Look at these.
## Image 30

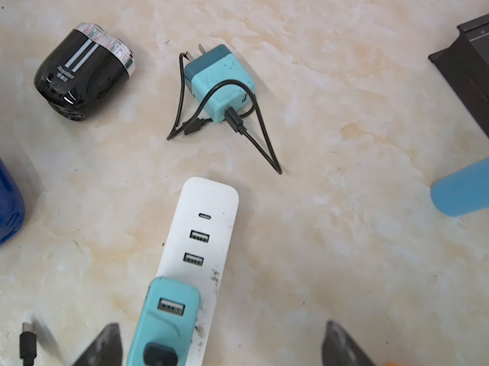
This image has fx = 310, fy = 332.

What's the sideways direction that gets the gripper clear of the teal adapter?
right
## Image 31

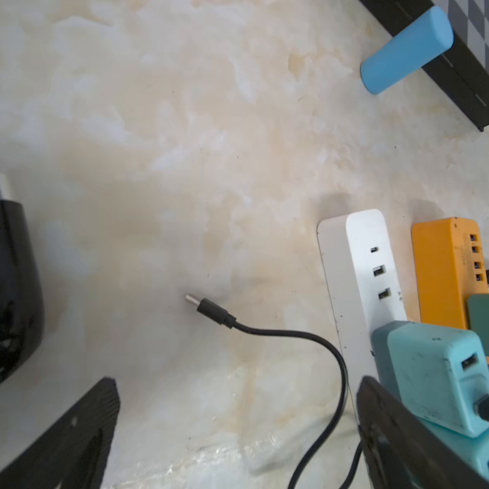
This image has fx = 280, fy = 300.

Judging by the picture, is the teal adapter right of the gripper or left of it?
right
